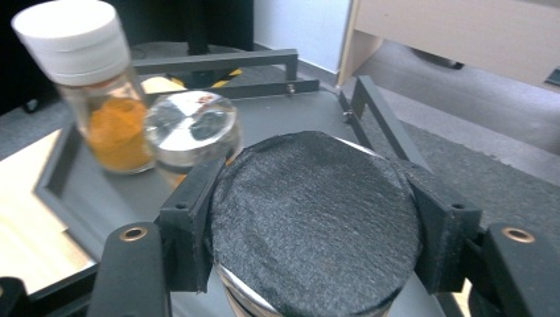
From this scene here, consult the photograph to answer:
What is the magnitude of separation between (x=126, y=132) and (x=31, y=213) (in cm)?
31.1

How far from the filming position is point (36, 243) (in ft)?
1.21

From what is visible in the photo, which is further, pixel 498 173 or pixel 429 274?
pixel 498 173

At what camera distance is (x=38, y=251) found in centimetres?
36.1

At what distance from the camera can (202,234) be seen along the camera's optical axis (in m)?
0.07

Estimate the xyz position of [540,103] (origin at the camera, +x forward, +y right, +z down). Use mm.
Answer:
(1764, 1614, -341)

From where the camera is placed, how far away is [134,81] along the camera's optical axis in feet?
0.66

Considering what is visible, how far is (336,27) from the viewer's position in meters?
1.64

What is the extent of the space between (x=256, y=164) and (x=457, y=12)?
5.176 feet

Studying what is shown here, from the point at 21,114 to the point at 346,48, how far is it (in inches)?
67.87

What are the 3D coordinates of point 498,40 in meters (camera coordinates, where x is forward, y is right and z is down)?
(1.242, 0.954, -0.517)

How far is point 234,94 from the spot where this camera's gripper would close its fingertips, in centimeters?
25.1

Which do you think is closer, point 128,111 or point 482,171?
point 128,111

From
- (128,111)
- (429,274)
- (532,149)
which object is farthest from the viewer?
(532,149)

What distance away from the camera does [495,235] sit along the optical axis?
60 mm

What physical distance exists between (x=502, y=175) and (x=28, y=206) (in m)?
1.72

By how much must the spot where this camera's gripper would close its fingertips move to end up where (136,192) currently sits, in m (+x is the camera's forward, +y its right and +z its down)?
(0.122, -0.126, 0.021)

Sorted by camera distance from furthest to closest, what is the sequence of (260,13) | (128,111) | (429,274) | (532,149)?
(260,13)
(532,149)
(128,111)
(429,274)

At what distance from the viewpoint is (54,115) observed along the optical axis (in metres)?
1.38

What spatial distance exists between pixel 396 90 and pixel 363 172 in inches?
76.96

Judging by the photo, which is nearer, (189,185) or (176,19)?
(189,185)

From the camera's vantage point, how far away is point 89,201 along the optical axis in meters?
0.23

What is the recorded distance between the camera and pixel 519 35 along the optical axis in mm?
1188

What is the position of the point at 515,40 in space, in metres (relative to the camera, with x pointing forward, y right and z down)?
(1.207, 0.998, -0.501)

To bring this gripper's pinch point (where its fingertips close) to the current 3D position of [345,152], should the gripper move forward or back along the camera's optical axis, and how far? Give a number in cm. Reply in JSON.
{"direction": "back", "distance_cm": 3.2}

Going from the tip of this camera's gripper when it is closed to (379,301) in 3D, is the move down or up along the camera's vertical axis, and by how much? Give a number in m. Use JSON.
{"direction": "down", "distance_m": 0.021}

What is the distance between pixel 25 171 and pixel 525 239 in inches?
23.09
